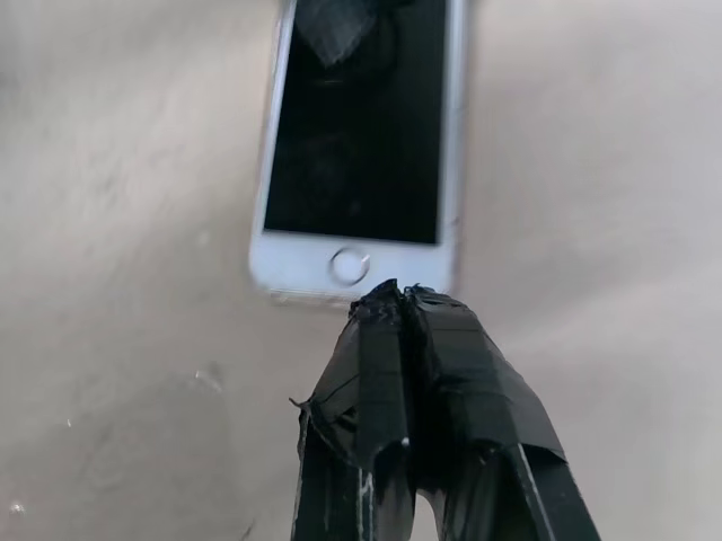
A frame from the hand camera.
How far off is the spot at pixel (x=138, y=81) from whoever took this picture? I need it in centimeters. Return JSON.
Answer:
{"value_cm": 14.6}
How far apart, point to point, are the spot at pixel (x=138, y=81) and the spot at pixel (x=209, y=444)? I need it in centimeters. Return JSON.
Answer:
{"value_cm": 11.8}
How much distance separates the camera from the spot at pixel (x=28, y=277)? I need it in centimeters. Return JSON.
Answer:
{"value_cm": 13.6}
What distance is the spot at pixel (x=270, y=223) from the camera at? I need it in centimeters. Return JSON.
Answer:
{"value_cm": 13.3}
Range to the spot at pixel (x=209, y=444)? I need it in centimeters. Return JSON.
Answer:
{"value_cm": 12.8}
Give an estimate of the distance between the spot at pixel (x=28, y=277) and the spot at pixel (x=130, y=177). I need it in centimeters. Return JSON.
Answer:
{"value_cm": 4.3}
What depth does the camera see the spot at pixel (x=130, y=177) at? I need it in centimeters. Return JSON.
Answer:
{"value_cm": 14.2}
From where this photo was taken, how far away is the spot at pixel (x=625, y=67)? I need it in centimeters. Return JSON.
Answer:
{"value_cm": 14.5}
